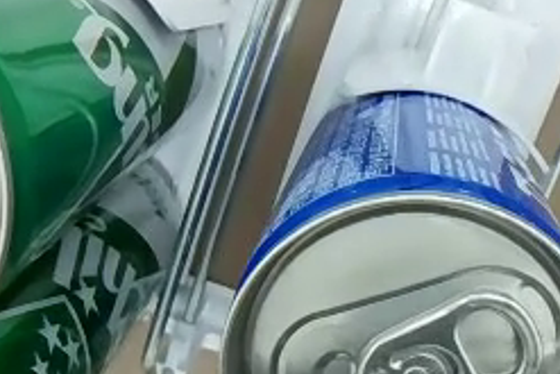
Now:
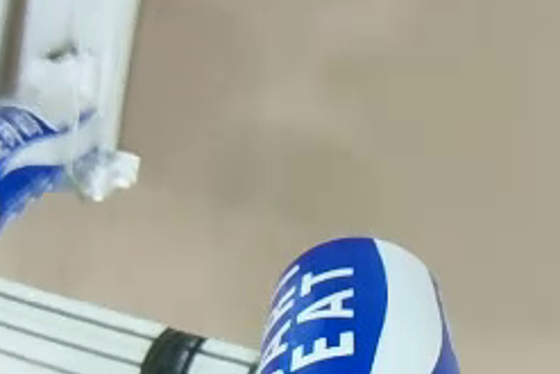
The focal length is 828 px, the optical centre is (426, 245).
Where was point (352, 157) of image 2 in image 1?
out of view
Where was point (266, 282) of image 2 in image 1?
out of view
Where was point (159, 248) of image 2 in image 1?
out of view
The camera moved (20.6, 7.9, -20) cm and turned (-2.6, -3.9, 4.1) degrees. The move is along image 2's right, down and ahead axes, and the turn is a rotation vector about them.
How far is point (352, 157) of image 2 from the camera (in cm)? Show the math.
In image 1: out of view, so can't triangulate
Estimated depth ~ 46.6 cm
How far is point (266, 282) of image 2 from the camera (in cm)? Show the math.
In image 1: out of view, so can't triangulate
Estimated depth ~ 49.8 cm
